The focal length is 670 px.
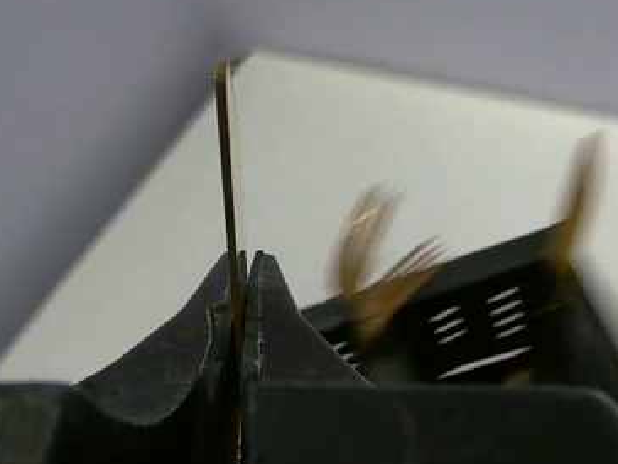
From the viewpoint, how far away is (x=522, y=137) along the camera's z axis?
0.499m

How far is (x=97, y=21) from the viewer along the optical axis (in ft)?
1.918

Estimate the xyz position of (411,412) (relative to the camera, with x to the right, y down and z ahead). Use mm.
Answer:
(5, 9, 34)

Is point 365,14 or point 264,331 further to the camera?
point 365,14

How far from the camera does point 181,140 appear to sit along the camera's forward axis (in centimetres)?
63.3

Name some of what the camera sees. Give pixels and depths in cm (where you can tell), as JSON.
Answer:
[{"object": "thin gold utensil", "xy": [225, 159]}, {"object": "black box", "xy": [497, 309], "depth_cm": 31.7}]

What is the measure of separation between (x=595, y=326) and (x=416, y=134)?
0.946ft

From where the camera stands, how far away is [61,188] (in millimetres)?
605

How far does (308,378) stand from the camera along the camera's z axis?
0.263ft

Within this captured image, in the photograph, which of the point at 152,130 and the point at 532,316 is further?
the point at 152,130

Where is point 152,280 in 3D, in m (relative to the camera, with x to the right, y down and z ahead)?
(-0.128, 0.040, 0.539)

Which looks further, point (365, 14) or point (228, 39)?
point (228, 39)

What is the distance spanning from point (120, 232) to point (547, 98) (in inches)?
14.66

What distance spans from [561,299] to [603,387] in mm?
39

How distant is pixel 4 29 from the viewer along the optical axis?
0.517 m

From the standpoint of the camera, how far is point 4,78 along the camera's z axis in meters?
0.530

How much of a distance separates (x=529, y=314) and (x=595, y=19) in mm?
222

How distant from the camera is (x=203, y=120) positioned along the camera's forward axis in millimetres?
638
